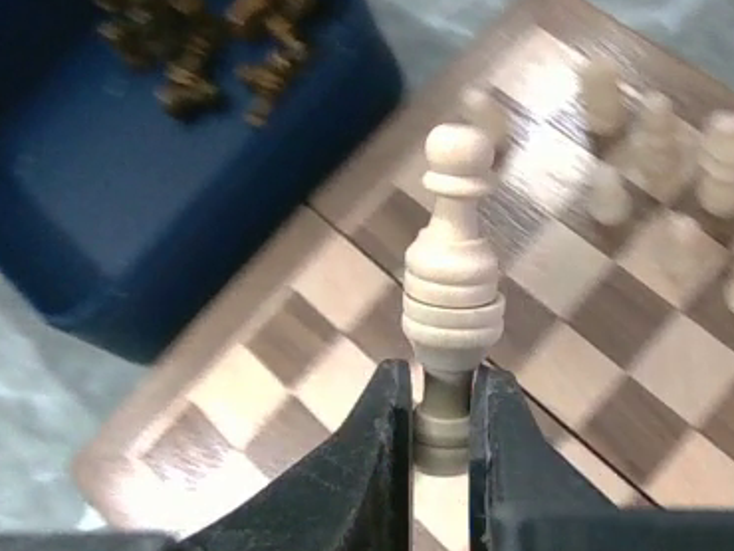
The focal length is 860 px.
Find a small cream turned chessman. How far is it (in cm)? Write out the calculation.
Location: (453, 302)
Edges: (403, 298), (502, 298)
Span in pixels = 502 − 403 = 99 px
Physical span ≈ 1.6 cm
Depth = focal length × physical span / span in pixels = 860 × 1.6 / 99 = 13.9 cm
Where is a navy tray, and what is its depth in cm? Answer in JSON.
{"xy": [120, 203], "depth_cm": 41.1}
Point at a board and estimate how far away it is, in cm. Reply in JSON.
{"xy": [669, 411], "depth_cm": 30.1}
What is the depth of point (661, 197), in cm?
33.0
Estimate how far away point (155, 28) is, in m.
0.409
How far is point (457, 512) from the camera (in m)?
0.084
